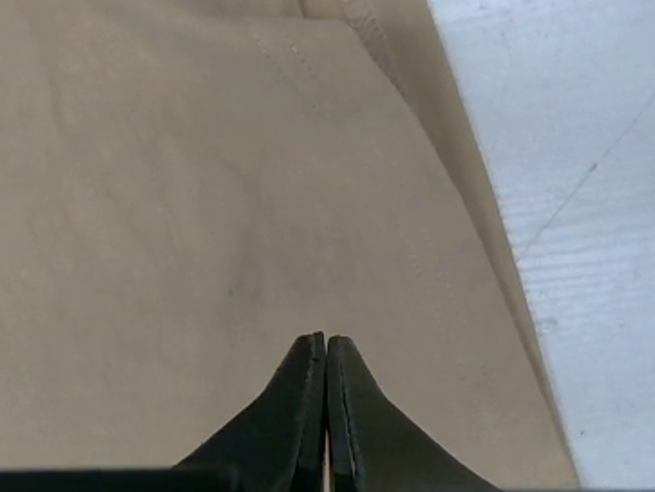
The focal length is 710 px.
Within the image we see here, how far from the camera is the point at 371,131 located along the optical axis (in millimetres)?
206

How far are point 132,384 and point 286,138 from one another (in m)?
0.095

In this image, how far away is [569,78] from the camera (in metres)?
0.199

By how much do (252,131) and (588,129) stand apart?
9.6 centimetres

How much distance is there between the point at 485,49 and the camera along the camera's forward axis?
0.198 metres

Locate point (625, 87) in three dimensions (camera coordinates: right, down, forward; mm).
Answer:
(83, -44, 199)

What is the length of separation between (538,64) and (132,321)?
14.4 cm

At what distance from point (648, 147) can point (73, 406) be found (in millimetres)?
197

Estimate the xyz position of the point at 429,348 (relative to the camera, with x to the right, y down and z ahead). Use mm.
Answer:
(32, 32, 222)

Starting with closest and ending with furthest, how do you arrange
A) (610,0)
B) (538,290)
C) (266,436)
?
(266,436)
(610,0)
(538,290)

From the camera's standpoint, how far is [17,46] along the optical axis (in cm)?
20.6

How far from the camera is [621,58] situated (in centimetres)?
19.7

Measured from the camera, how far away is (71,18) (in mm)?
203

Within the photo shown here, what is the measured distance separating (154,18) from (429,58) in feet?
0.256

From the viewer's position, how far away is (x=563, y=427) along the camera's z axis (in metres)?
0.227

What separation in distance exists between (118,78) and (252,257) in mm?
65

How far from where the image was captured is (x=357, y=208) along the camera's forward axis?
0.696 ft

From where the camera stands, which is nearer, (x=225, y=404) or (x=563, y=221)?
(x=563, y=221)

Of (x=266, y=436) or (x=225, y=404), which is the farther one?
(x=225, y=404)

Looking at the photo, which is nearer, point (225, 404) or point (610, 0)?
point (610, 0)

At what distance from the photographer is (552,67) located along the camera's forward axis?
19.8 centimetres

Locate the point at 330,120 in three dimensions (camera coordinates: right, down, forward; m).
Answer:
(0.001, -0.036, 0.206)

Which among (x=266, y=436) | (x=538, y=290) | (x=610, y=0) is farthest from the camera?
(x=538, y=290)
